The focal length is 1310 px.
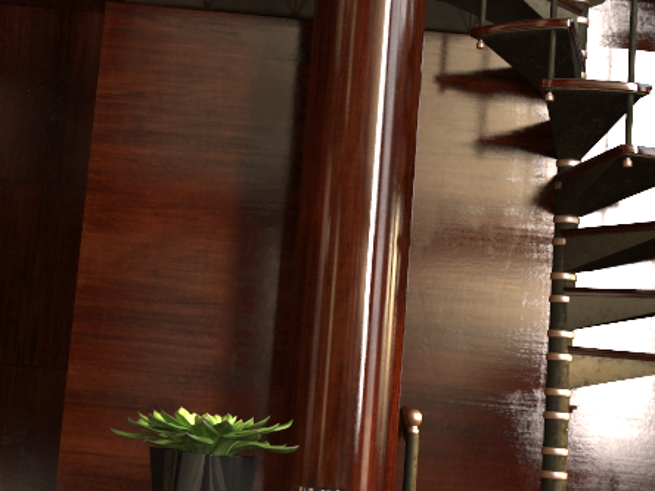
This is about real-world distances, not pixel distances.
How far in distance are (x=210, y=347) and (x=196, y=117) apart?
678 millimetres

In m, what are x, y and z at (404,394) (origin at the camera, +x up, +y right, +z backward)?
(-0.43, 0.22, -3.80)

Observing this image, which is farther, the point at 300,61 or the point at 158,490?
the point at 300,61

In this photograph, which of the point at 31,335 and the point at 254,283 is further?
the point at 31,335

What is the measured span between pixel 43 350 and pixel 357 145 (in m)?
1.39

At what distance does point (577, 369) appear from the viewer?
152 inches

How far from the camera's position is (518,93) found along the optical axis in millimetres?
3966

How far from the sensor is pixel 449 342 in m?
3.84

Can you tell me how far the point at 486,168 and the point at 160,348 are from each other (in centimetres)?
109

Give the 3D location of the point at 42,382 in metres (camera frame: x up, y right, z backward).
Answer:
(-0.45, -0.93, -4.21)

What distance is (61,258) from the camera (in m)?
4.27

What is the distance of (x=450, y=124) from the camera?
3.93 meters

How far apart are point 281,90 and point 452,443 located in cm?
113

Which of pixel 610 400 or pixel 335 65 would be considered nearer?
pixel 335 65

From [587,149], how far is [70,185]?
5.44ft

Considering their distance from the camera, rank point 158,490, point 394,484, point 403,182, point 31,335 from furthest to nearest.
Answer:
point 31,335 → point 394,484 → point 403,182 → point 158,490

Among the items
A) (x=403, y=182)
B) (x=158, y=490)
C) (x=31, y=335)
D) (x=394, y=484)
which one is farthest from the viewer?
(x=31, y=335)

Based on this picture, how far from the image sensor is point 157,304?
12.3ft

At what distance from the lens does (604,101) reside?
3627 mm

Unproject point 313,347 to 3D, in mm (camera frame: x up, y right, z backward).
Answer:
(-265, -38, -3433)

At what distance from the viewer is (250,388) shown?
3746 mm

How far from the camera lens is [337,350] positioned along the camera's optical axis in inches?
134

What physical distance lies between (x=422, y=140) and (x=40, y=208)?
1299 mm
